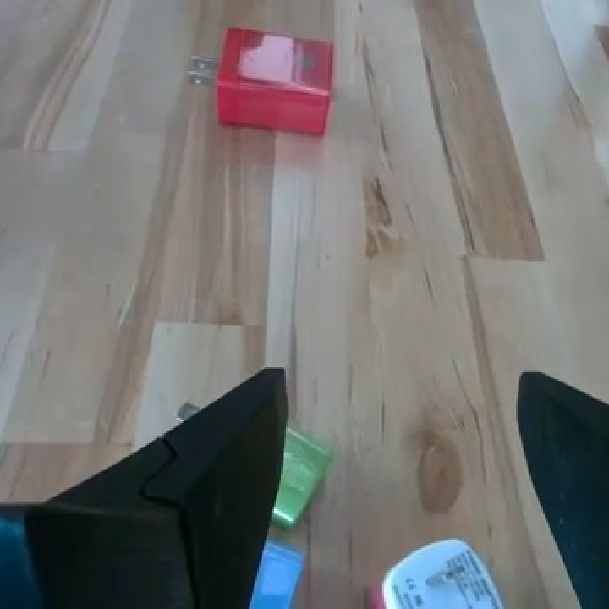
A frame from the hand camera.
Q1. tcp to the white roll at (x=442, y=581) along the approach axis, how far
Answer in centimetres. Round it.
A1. 2 centimetres

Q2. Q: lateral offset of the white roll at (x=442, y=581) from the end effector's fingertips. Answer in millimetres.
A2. 15 millimetres right

